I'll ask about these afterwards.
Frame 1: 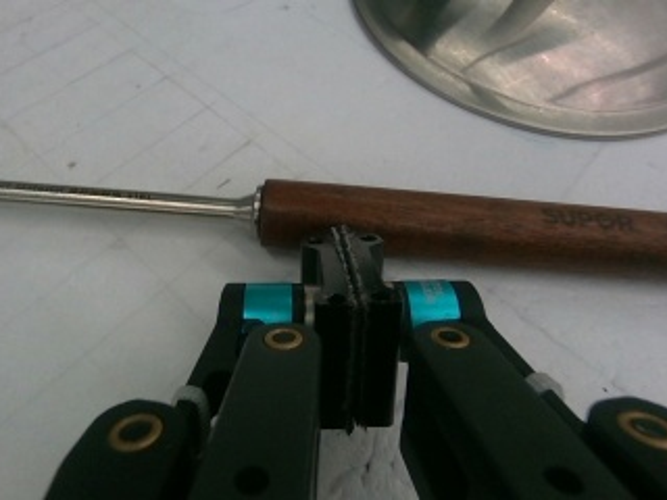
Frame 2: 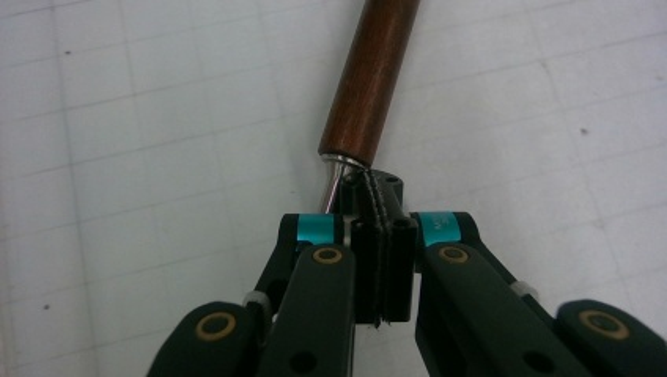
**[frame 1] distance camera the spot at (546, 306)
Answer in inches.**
around 4.6 inches

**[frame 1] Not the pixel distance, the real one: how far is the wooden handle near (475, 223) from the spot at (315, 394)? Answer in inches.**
around 2.9 inches

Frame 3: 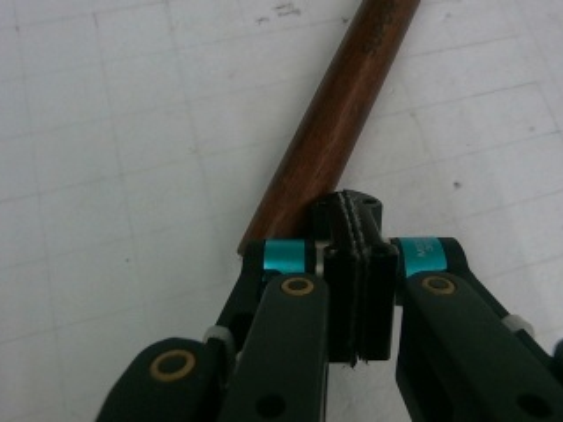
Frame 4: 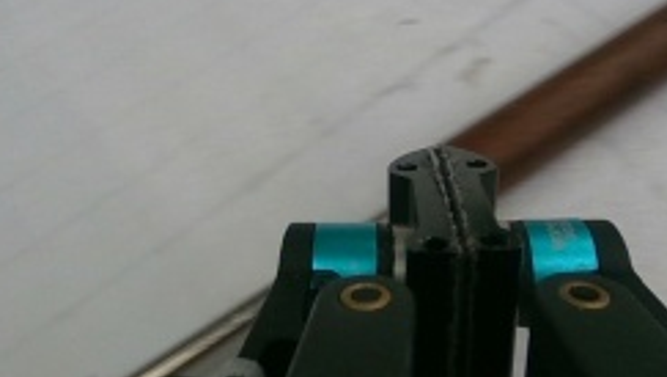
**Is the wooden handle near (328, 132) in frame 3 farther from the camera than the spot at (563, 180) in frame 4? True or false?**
false

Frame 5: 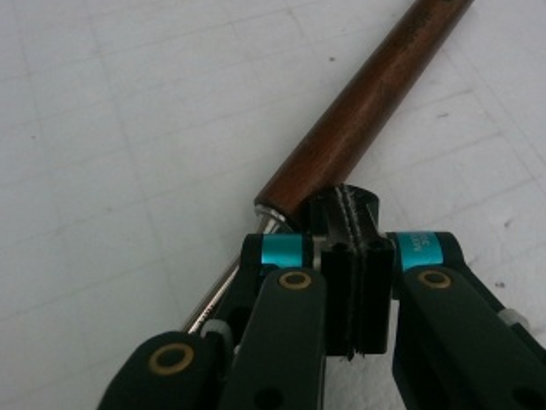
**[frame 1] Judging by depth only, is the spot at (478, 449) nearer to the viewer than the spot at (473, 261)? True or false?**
true

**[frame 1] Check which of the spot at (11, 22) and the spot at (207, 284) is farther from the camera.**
the spot at (11, 22)

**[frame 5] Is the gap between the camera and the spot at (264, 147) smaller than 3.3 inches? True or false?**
false

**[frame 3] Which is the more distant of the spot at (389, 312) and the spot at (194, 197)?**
the spot at (194, 197)

